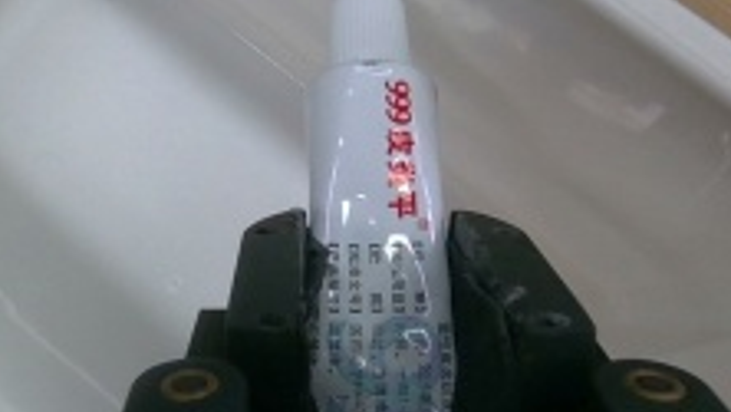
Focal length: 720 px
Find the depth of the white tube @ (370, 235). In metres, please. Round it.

Seen from the camera, the white tube @ (370, 235) lies at a depth of 0.10 m.

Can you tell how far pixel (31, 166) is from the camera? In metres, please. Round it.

The estimated depth of pixel (31, 166) from the camera is 0.23 m.

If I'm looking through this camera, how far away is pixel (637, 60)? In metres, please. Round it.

The depth of pixel (637, 60) is 0.10 m.

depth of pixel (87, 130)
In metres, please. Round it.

The distance between the lens and pixel (87, 130) is 0.23 m.

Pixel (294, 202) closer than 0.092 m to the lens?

no

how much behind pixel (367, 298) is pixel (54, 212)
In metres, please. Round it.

The depth of pixel (54, 212) exceeds that of pixel (367, 298) by 0.13 m.

